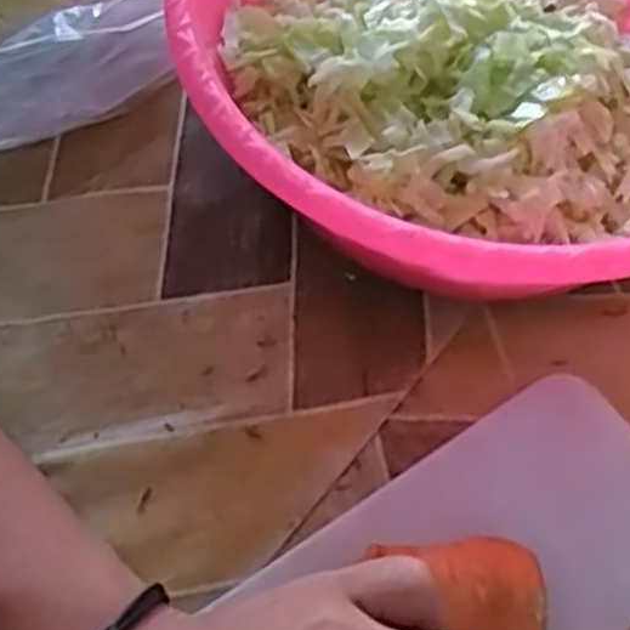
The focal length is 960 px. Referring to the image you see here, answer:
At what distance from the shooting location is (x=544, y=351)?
371mm

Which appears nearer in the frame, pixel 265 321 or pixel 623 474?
pixel 623 474

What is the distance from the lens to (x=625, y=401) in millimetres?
363

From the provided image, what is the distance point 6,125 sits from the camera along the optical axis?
365 millimetres

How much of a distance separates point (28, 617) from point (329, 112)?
190 mm

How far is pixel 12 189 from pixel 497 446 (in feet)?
0.714

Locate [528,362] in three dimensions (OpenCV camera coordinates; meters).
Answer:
(0.081, 0.017, 0.369)

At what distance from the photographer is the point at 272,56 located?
0.357 meters

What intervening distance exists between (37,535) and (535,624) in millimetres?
150

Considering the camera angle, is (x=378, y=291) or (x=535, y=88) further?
(x=378, y=291)

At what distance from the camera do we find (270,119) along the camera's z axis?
0.359 m

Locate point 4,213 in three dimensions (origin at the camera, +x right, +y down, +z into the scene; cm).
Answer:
(-12.7, -4.2, 38.9)

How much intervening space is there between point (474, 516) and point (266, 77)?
17.3 cm

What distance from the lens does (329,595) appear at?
0.894ft

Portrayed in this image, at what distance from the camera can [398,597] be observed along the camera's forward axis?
27.1 centimetres

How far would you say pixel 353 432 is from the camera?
1.167 ft

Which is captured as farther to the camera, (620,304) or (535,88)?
(620,304)

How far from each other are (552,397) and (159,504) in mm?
143

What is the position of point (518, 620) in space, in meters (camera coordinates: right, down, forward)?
(0.061, 0.089, 0.303)

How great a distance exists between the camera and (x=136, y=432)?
0.351m

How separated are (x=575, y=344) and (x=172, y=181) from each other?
175mm
